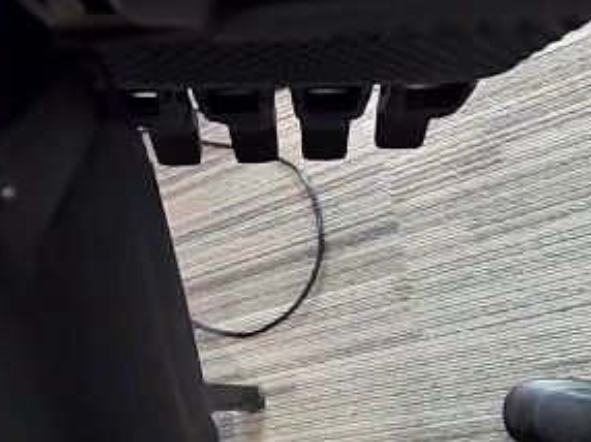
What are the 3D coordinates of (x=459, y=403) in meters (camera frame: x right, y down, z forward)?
(0.148, 0.168, 0.575)

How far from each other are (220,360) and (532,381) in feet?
1.079

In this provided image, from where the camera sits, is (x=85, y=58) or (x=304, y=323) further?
(x=304, y=323)

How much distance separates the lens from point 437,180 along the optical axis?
63.4 cm

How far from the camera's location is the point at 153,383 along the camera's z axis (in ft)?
0.188

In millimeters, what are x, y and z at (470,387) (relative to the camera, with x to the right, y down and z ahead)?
(157, 152, 575)

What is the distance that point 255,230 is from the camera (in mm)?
720

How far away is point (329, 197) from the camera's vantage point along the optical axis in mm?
685

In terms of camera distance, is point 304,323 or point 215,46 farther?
point 304,323

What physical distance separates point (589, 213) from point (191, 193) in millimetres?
444

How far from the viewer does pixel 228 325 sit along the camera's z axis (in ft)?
2.323

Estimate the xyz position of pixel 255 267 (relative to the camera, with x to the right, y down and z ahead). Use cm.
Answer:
(-4.8, 5.4, 70.9)

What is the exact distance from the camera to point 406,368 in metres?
0.605

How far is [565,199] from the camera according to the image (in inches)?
22.73

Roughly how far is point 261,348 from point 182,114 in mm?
615

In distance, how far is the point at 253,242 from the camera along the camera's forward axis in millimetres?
717

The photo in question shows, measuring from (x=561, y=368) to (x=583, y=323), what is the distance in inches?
1.71

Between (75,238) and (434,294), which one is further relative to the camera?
(434,294)

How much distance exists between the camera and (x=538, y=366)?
1.818ft

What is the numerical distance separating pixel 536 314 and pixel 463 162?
0.528 feet
